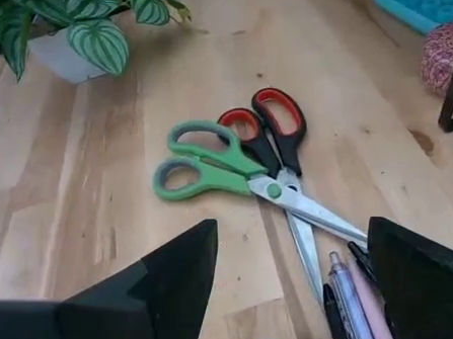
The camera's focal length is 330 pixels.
Prompt: Going to the plant located at (78, 10) and then back again, does the gripper move leftward first, in the camera's view?
Response: yes

Prompt: Which of the plant located at (78, 10) or the lavender pen located at (355, 322) could the wrist camera touch with a shorter straight move?
Response: the lavender pen

Prompt: In which direction, left or right, would the plant located at (78, 10) travel across the frame if it were taken away from the middle?
Response: left

Prompt: If the photo were cut along a vertical line running between the scissors located at (283, 166) and the lavender pen located at (355, 322), which piece would hold the scissors located at (283, 166), the right or left one?
Response: left

Prompt: Suppose you trimmed away the right half of the picture. Would most of the lavender pen located at (355, 322) remain?
Response: no

Prompt: Calling sorted(objects, key=lambda o: o.y) on pixel coordinates with y pointing down, which is first, the lavender pen located at (355, 322) or the scissors located at (283, 166)?
Response: the scissors

